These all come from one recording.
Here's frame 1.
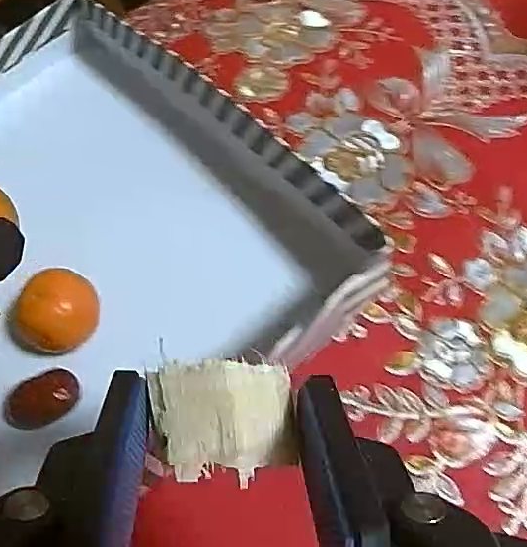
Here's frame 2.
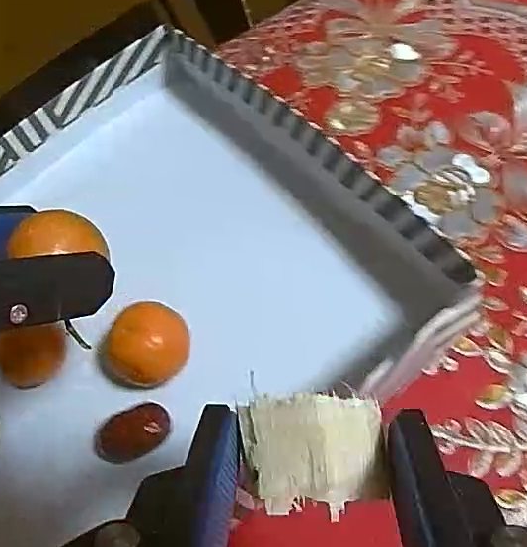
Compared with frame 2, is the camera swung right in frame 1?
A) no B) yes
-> B) yes
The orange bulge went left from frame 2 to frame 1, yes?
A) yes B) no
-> A) yes
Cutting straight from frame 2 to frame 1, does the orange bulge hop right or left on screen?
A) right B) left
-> B) left
